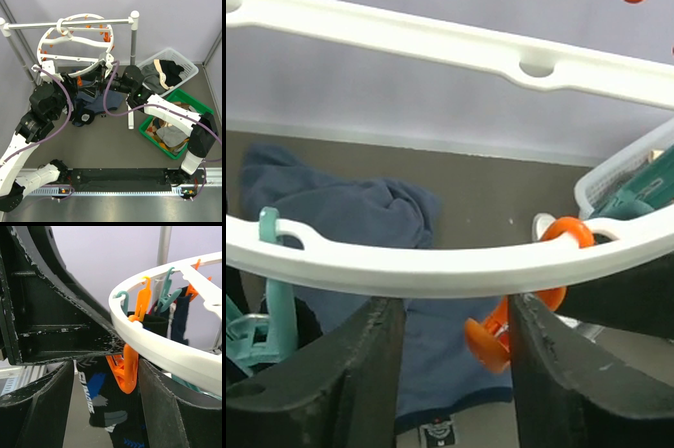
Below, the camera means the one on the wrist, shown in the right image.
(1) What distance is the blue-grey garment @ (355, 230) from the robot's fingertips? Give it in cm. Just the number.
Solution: 40.1
